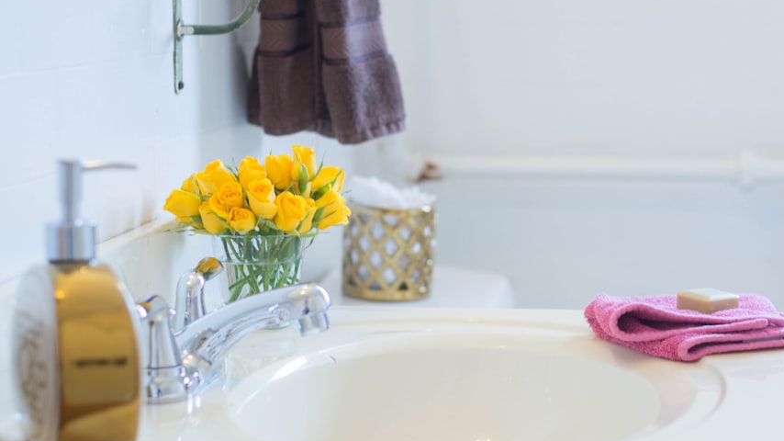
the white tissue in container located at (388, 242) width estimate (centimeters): 10.5
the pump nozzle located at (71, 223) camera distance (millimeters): 1107
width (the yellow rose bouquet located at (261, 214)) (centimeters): 14.1
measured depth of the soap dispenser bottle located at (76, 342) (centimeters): 107.9
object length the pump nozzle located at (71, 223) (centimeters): 6.7
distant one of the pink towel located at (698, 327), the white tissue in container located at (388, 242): white tissue in container
